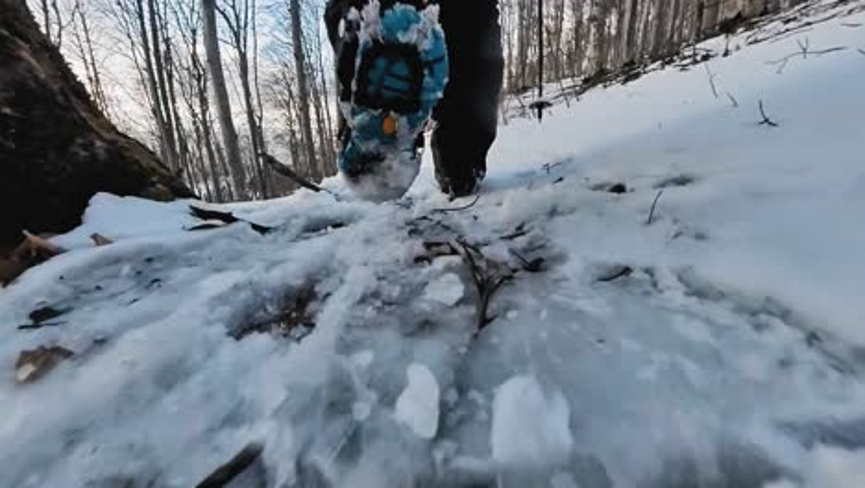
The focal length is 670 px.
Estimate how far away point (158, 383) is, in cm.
37.5
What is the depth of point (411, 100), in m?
0.585
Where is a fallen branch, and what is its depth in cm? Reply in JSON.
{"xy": [483, 281], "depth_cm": 45.9}
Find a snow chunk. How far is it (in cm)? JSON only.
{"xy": [529, 424], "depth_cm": 32.4}
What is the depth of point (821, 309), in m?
0.351
